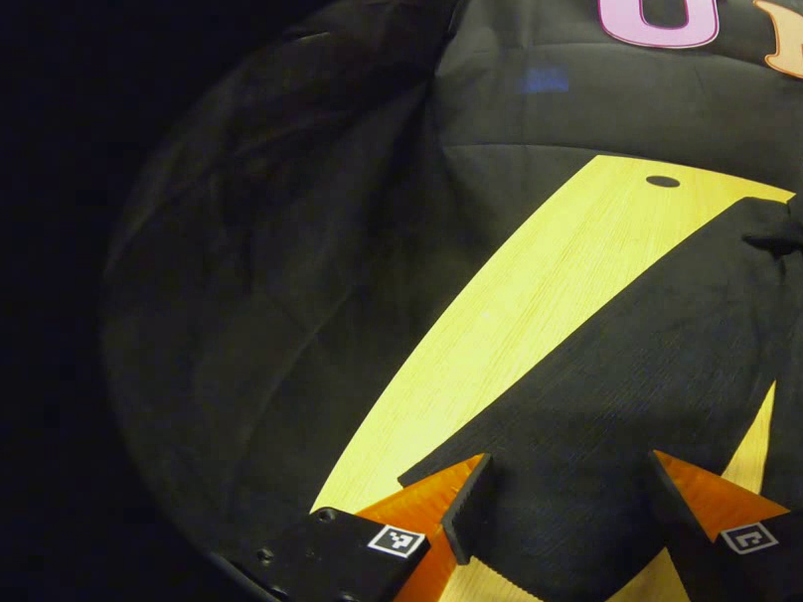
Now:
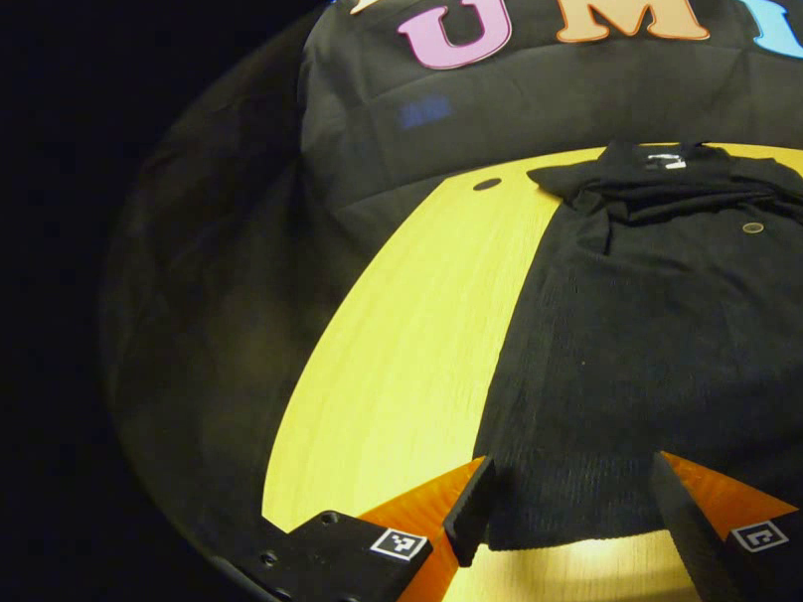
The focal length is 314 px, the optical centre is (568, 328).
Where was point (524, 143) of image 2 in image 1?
[688, 148]
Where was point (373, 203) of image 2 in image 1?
[492, 151]
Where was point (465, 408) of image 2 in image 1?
hidden
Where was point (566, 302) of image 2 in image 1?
out of view
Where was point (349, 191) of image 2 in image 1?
[471, 132]
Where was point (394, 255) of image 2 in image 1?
[564, 230]
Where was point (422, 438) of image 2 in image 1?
hidden
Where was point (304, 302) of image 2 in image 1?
[380, 237]
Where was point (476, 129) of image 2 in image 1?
[643, 116]
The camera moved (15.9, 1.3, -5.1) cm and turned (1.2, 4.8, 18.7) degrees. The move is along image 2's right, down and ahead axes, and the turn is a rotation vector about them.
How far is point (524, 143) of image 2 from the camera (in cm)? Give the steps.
In image 1: (688, 148)
Lens distortion: too large to triangulate
Depth by eye ≈ 59.5 cm
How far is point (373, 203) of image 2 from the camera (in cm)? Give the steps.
In image 1: (492, 151)
Lens distortion: too large to triangulate
Depth by eye ≈ 66.5 cm
